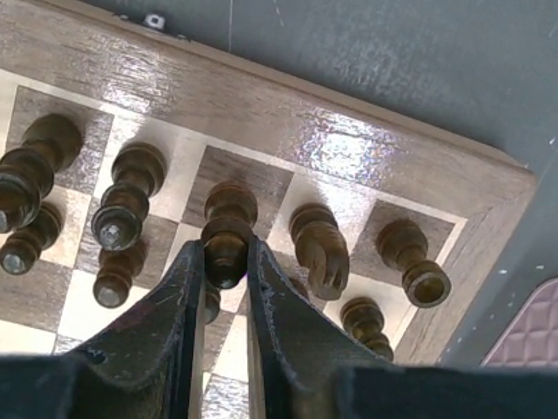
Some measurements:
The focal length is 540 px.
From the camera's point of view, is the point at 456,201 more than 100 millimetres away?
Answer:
yep
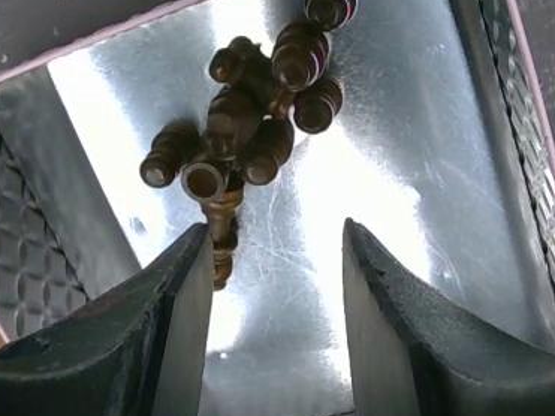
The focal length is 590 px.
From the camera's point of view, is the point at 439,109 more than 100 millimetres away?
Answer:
yep
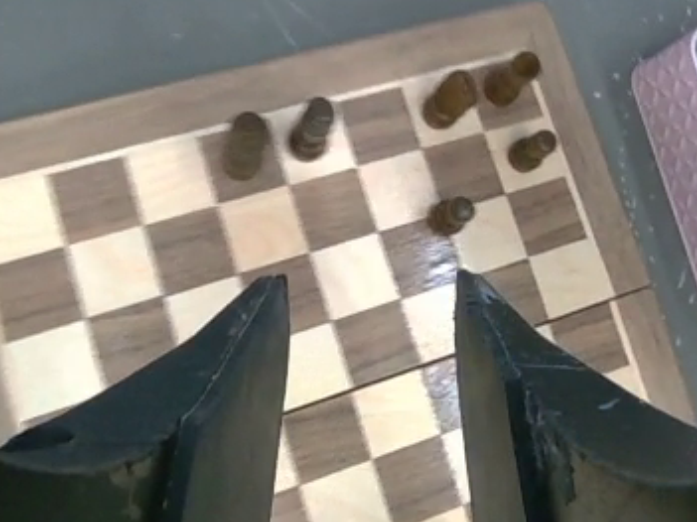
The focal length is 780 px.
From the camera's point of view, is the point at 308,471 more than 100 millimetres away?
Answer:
yep
